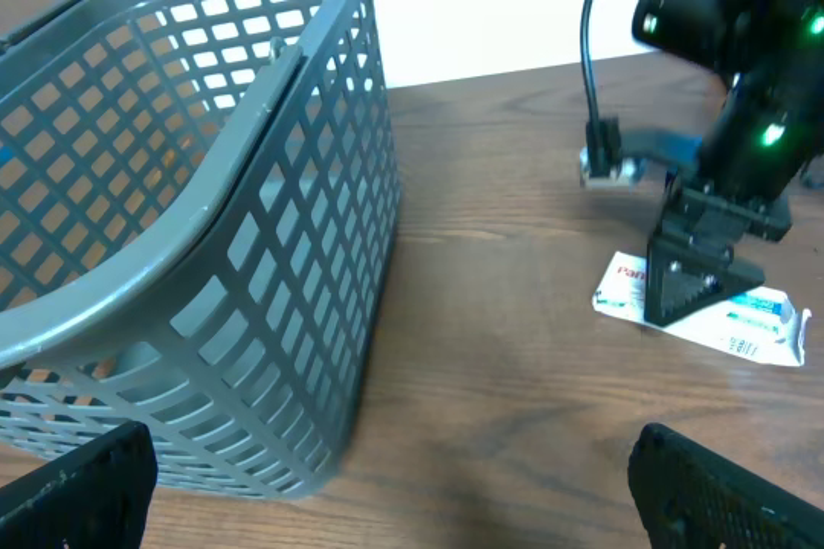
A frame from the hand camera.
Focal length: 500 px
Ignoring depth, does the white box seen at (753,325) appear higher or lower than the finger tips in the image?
higher
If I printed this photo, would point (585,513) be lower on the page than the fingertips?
yes
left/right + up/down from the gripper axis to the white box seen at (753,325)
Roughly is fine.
right 27 cm, then down 12 cm
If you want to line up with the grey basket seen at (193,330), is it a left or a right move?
left
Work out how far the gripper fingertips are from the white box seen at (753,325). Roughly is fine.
37 cm
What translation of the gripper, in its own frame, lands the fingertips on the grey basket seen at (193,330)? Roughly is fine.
left 8 cm, then down 4 cm, then forward 10 cm
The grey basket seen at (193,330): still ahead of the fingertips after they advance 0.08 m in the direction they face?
yes
